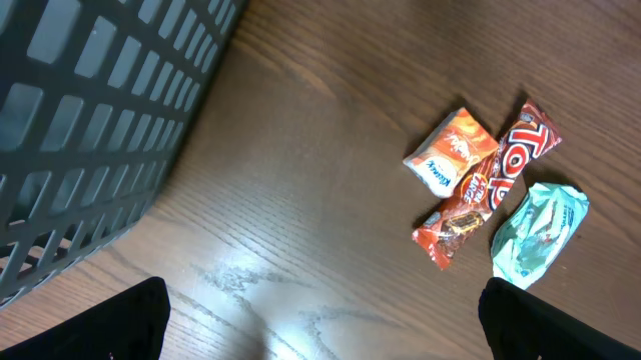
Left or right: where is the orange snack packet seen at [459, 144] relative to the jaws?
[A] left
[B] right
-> B
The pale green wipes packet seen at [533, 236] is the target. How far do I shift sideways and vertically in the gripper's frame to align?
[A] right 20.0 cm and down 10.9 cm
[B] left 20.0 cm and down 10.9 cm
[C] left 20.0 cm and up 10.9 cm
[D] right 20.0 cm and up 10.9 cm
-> A
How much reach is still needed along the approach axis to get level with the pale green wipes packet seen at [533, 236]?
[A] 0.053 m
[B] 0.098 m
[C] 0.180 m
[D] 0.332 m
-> C
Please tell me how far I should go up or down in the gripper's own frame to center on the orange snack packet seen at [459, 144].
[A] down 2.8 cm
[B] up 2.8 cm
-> A
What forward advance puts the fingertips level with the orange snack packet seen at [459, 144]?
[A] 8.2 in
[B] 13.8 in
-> A
